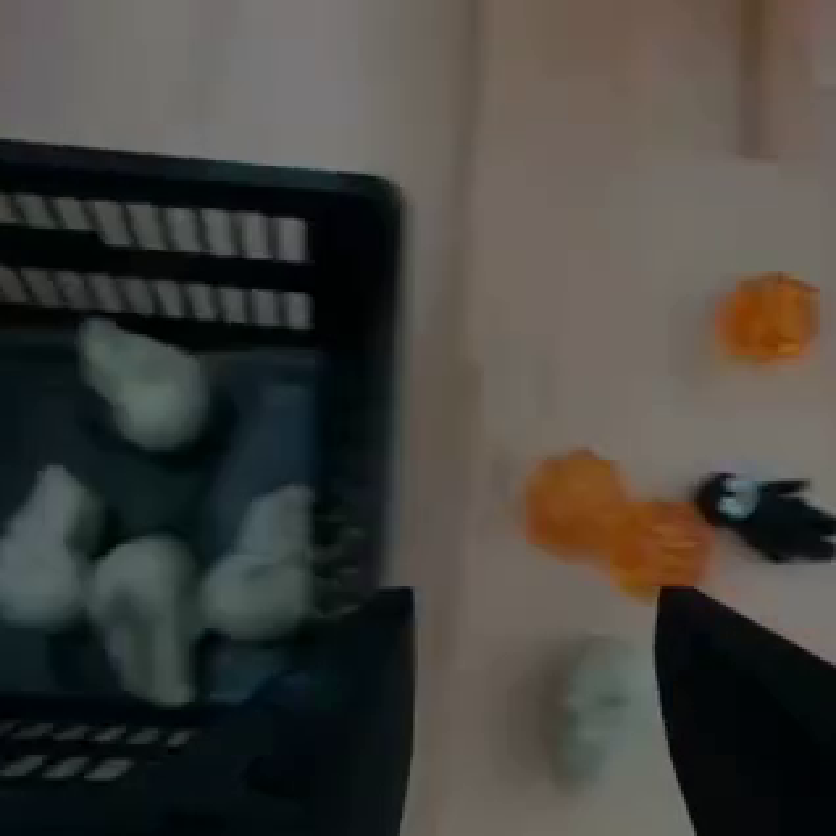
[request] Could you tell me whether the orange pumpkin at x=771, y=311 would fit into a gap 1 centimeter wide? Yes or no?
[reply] No.
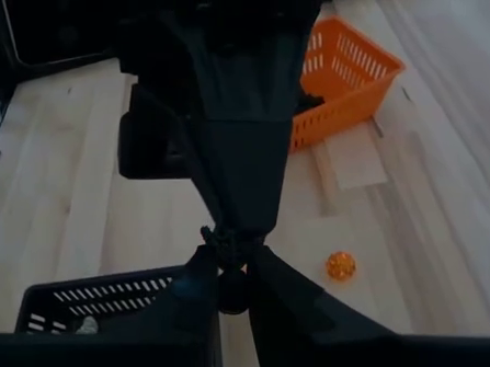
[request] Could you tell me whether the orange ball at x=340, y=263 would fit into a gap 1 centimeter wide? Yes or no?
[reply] No.
